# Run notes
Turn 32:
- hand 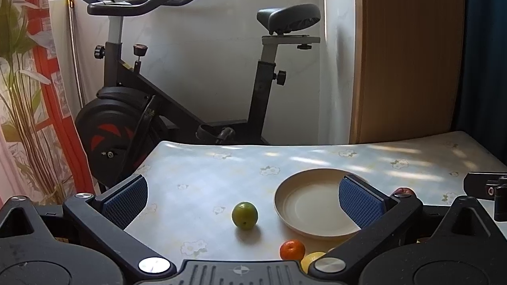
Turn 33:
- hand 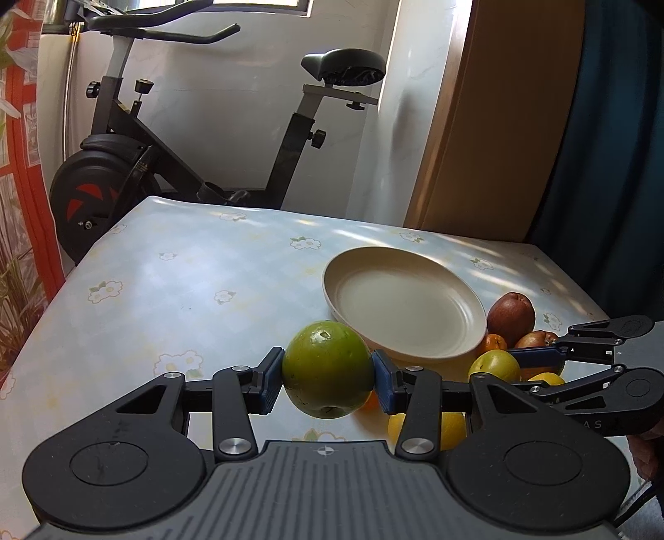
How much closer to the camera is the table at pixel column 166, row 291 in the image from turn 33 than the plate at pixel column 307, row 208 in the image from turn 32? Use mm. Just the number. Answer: 211
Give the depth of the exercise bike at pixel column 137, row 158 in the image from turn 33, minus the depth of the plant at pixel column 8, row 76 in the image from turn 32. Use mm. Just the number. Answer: 126
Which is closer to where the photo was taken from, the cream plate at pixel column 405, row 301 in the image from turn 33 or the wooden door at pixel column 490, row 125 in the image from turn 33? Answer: cream plate
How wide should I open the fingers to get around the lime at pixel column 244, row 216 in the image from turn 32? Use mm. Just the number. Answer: 45
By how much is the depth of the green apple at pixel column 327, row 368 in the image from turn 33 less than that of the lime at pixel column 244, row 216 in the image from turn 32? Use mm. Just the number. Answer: 356
